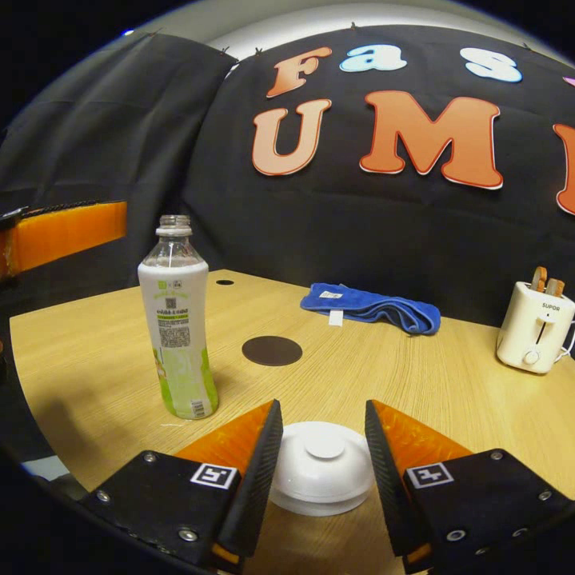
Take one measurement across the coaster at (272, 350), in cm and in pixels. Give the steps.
Actual span ≈ 9.6 cm
Opposite edges: (242, 351), (302, 351)
Apparent span = 302 - 242 = 60 px
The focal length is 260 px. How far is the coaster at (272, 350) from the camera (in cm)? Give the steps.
Distance from the camera = focal length * actual span / apparent span = 260 * 9.6 / 60 = 41.6 cm
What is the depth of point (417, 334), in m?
0.510
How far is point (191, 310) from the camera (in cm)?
17.8
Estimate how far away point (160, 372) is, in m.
0.184
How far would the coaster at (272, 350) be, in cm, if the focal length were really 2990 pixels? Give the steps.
Distance from the camera = focal length * actual span / apparent span = 2990 * 9.6 / 60 = 478.4 cm
